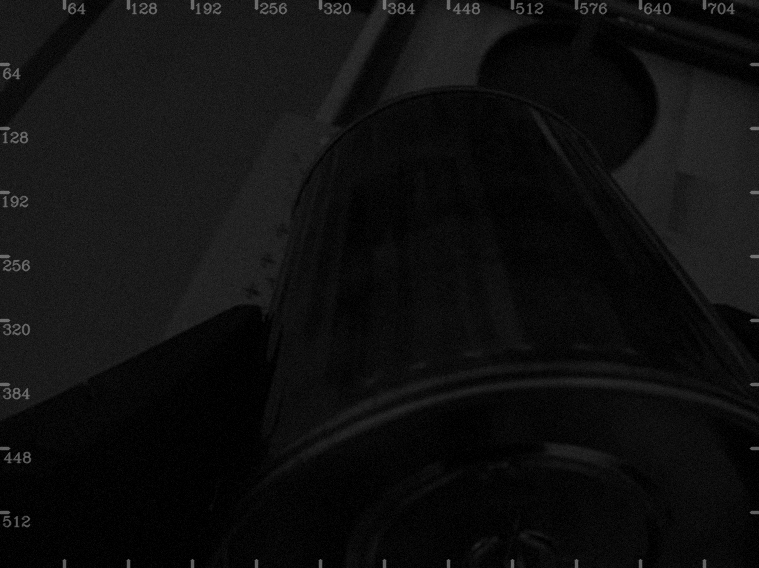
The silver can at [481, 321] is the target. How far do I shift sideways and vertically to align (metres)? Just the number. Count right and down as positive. -0.004, -0.021
